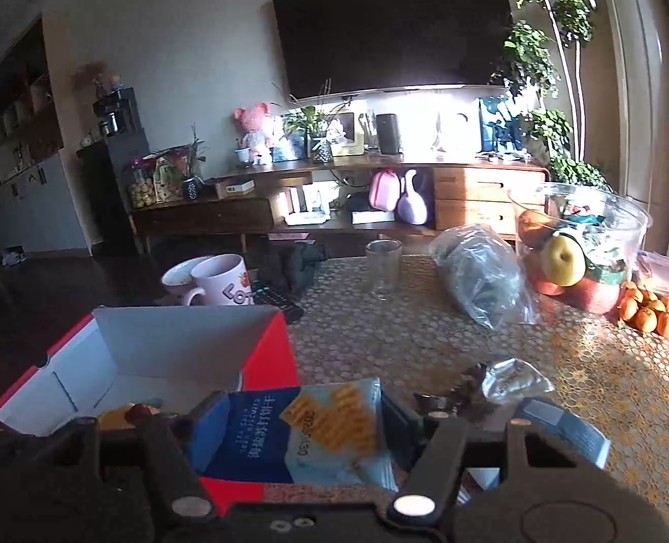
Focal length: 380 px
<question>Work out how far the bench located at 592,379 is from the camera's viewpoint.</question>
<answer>Approx. 0.35 meters.</answer>
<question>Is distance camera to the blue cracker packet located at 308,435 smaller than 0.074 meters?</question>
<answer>Nope.</answer>
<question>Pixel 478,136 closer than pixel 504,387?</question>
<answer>Nope.</answer>
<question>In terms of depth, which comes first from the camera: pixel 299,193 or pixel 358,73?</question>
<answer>Pixel 358,73.</answer>
